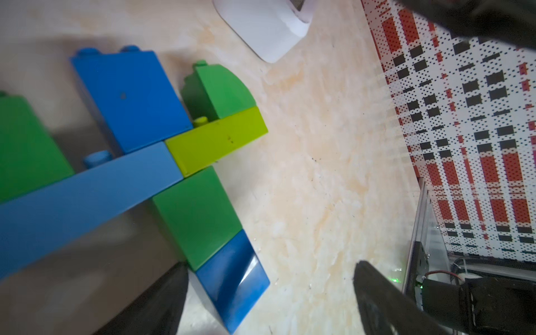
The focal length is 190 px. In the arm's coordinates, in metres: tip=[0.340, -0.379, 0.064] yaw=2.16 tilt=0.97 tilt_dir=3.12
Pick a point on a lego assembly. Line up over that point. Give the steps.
Lego assembly: at (173, 162)
Going straight down, the gripper lands at: (251, 266)
Offset right in the picture ≈ -0.047 m
Offset up in the picture ≈ 0.048 m
Picture right, in the arm's axes = (cos(yaw), sin(yaw)) = (cos(2.16), sin(2.16)) = (-0.556, 0.831)
Picture up, in the arm's axes = (-sin(yaw), cos(yaw)) = (-0.831, -0.556)
Move = offset right × picture right + offset up × picture up = -0.047 × (-0.556, 0.831) + 0.048 × (-0.831, -0.556) = (-0.014, -0.066) m
Target = tip + move = (0.340, -0.379) + (-0.014, -0.066) = (0.326, -0.445) m
Length of the move = √((-0.014)² + (-0.066)²) = 0.067 m
Lined up to begin with (within 0.02 m)? 0.067 ≥ 0.02, so no
